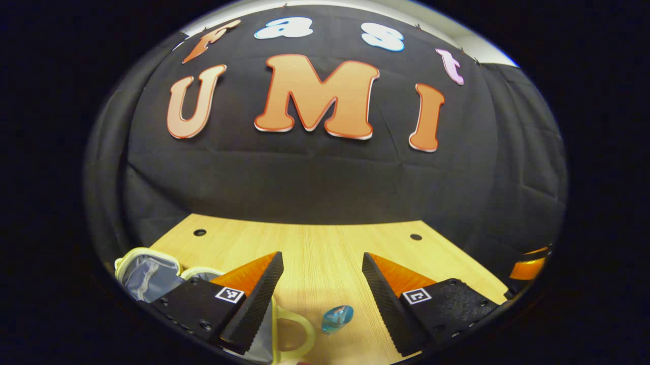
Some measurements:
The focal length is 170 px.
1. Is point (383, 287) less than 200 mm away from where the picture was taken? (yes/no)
yes
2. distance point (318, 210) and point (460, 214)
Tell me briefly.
694 mm
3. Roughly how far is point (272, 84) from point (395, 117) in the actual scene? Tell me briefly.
435 mm
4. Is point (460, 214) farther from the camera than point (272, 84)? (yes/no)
yes
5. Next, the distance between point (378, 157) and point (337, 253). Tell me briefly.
About 388 mm apart.
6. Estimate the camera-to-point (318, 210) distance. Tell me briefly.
The camera is 589 mm from point (318, 210).
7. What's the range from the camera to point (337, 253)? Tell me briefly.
476 mm or so.
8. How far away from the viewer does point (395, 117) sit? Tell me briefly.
Around 488 mm.
